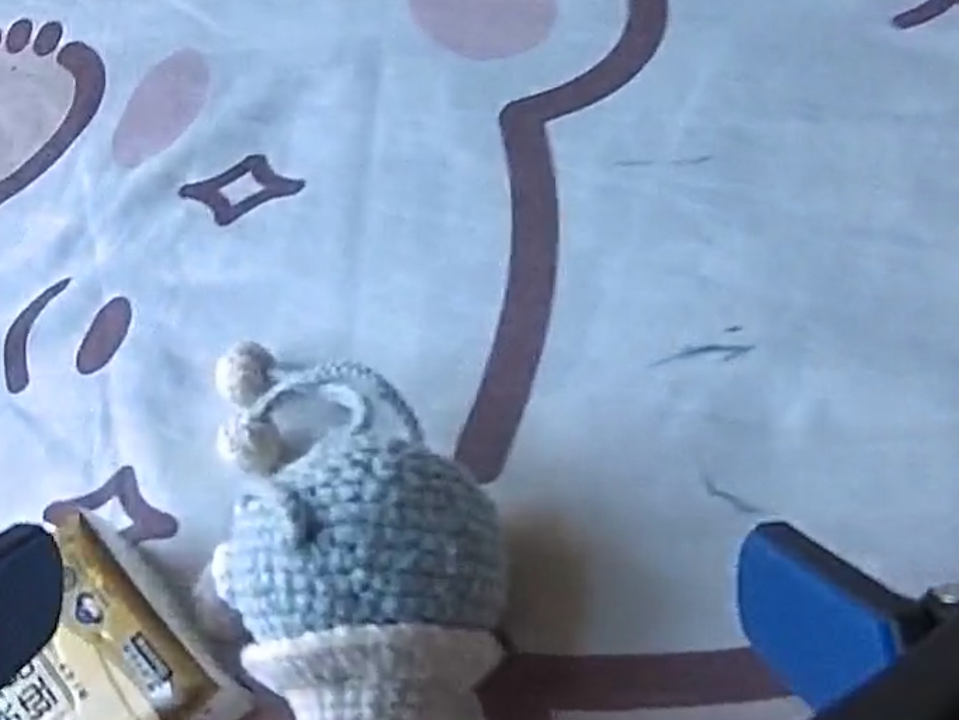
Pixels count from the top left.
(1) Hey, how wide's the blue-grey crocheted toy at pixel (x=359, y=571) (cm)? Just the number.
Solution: 4.8
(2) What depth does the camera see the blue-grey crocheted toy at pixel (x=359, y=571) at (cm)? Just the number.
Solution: 17.2
